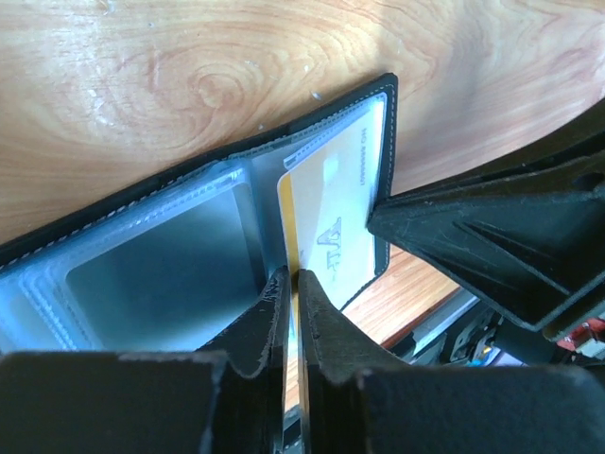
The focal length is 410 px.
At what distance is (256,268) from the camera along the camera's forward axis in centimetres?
14.5

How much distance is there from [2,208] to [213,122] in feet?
0.185

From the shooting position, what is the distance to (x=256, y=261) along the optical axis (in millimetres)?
143

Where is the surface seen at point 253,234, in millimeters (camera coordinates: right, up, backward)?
(-16, -2, -137)

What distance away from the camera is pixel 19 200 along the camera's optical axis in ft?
0.301

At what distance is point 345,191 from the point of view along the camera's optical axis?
156 millimetres

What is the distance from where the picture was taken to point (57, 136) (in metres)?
0.092

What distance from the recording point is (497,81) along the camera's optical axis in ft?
0.742

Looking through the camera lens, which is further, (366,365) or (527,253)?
(527,253)

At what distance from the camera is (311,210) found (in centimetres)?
14.3

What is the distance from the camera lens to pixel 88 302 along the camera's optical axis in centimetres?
10.5

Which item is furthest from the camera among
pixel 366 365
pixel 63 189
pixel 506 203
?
pixel 506 203

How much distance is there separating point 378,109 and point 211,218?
7.5 centimetres

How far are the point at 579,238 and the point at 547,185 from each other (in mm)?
27

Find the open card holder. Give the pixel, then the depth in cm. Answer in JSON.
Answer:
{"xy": [164, 275], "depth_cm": 11.9}

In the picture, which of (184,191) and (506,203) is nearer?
(184,191)

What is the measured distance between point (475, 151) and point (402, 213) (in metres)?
0.106

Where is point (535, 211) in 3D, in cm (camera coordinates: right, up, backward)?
(8.4, 0.6, -14.7)
